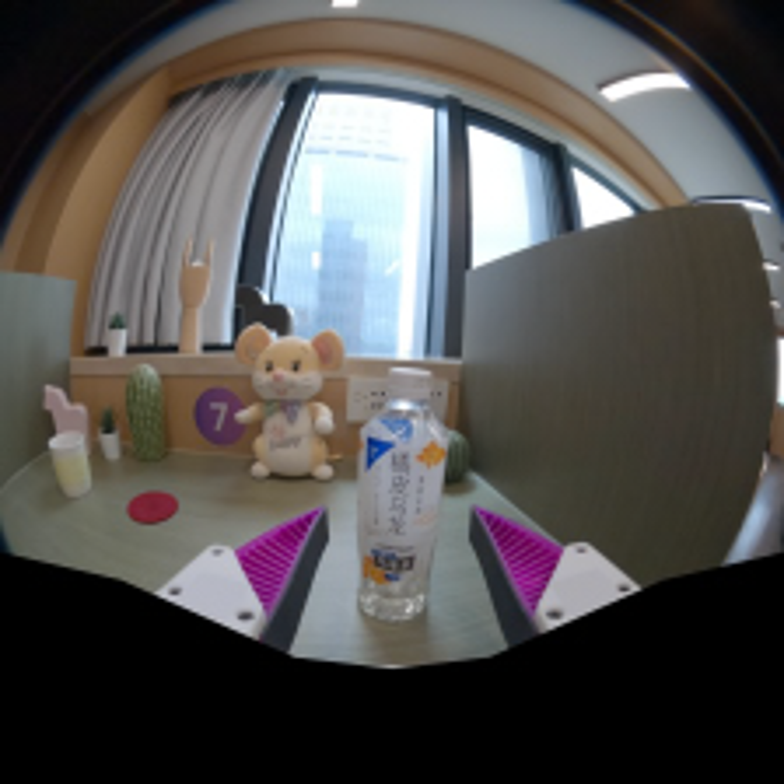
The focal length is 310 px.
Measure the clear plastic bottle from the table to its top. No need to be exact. It stands 208 mm high.
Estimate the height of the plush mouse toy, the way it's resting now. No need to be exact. Its top is 231 mm up.
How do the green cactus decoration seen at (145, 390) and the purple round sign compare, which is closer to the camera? The green cactus decoration, it seems.
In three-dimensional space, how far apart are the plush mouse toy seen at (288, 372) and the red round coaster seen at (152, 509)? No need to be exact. approx 307 mm
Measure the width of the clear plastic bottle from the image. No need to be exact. I'd say 56 mm.
